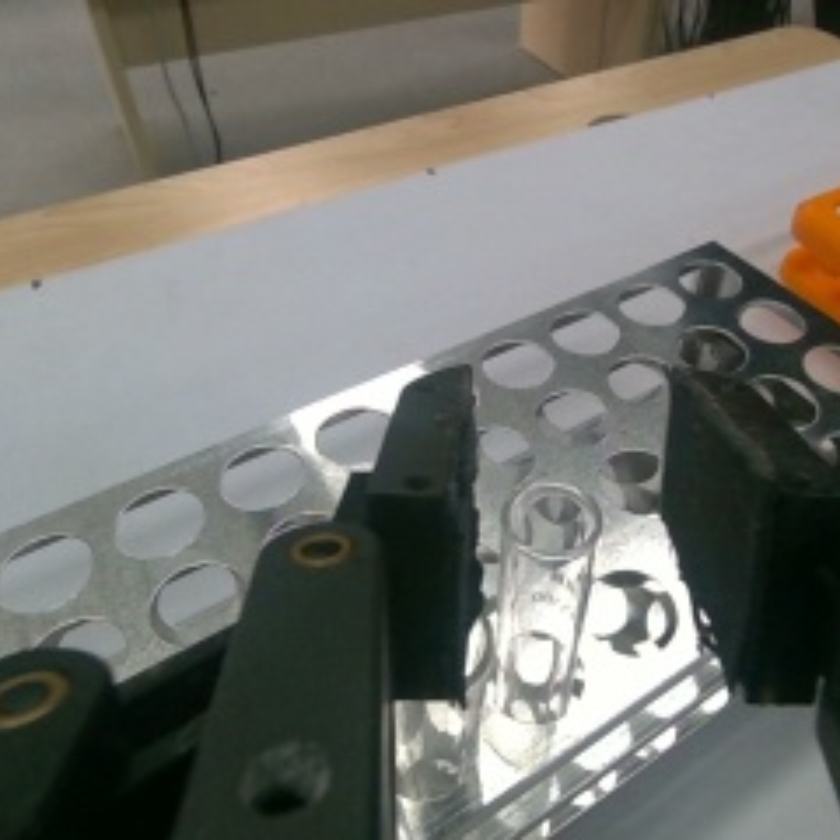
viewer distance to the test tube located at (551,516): 0.164 meters
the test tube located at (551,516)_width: 0.016 meters
